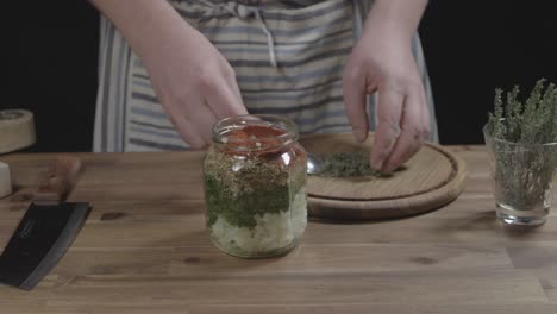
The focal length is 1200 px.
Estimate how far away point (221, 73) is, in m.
1.305
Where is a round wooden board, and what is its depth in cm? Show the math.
Location: (383, 192)
Opposite edges: (307, 184), (463, 182)
Size in the image = √((463 − 307)² + (184 − 182)²) = 156 px
True size ≈ 17.1 cm
Distance = focal length × true size / size in the image = 1200 × 17.1 / 156 = 131.5 cm
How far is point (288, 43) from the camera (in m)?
1.559
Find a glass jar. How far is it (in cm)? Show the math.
Location: (255, 186)
Opposite edges: (254, 115), (257, 257)
Size in the image = √((257 − 254)² + (257 − 115)²) = 142 px
True size ≈ 13.9 cm
Distance = focal length × true size / size in the image = 1200 × 13.9 / 142 = 117.5 cm
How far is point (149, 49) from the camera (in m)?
1.362
